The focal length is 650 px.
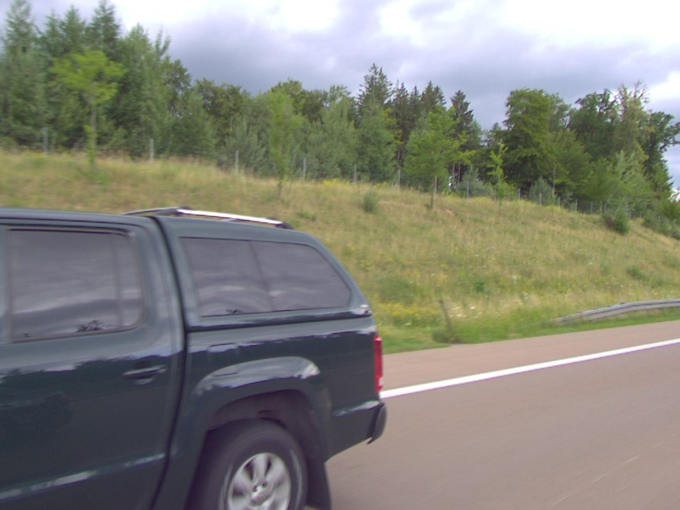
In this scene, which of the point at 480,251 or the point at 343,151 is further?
the point at 343,151

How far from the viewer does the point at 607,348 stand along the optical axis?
14.6m

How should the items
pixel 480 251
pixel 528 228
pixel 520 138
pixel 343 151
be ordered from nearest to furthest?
pixel 480 251 < pixel 528 228 < pixel 343 151 < pixel 520 138

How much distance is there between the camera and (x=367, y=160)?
50.1 metres

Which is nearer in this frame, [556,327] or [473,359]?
[473,359]

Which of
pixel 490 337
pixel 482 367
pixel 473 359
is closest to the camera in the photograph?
pixel 482 367

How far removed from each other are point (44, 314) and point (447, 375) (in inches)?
339

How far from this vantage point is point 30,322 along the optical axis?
2.36 metres

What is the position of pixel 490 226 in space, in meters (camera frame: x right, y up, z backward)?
(8.72, 1.60, -40.27)

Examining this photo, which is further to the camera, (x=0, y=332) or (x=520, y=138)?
(x=520, y=138)

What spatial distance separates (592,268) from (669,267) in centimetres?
1673

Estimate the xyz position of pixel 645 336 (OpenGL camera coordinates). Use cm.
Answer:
(778, -204, -1807)

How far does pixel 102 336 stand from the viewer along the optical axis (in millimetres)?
2675

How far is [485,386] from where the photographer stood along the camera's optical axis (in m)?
9.29

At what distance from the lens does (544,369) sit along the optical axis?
11.1 m

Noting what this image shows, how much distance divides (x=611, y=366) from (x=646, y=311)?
16.3m

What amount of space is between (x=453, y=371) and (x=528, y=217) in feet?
134

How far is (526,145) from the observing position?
7914 centimetres

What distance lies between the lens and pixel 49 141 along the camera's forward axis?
2838cm

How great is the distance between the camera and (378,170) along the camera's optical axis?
50728 millimetres

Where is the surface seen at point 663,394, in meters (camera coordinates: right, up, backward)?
(4.12, -1.74, -9.04)

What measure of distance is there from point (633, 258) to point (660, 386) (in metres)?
43.3

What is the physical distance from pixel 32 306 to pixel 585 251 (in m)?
44.3
